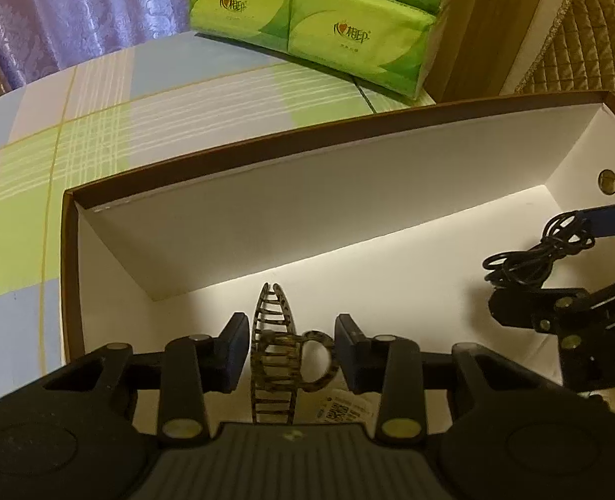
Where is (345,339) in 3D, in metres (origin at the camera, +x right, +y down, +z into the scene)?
(0.013, 0.031, 0.125)

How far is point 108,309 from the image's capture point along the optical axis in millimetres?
138

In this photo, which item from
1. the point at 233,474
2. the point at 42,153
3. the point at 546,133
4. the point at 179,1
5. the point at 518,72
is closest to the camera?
the point at 233,474

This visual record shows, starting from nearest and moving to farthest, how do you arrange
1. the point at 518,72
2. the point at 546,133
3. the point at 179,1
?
the point at 546,133 → the point at 518,72 → the point at 179,1

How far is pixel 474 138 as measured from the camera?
0.604 feet

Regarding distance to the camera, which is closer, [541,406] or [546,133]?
[541,406]

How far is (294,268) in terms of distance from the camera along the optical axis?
0.239 meters

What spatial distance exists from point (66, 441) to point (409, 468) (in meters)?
0.059

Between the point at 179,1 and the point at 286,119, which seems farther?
the point at 179,1

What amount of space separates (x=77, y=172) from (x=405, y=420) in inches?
12.29

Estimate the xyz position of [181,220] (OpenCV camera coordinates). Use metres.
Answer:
(-0.056, -0.013, 0.162)

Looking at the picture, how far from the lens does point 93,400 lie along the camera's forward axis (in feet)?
0.206

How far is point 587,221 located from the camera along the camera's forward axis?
183 millimetres

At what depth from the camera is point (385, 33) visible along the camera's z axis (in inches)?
10.85

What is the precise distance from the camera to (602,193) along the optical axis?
0.227 meters

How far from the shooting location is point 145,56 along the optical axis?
1.156 ft

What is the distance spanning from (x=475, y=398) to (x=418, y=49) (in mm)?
290

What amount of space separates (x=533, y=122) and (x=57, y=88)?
0.454 m

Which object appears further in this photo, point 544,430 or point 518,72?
point 518,72

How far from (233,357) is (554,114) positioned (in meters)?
0.230

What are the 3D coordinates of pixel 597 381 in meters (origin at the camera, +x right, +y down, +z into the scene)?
(0.091, 0.042, 0.085)

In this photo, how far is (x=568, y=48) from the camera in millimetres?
464
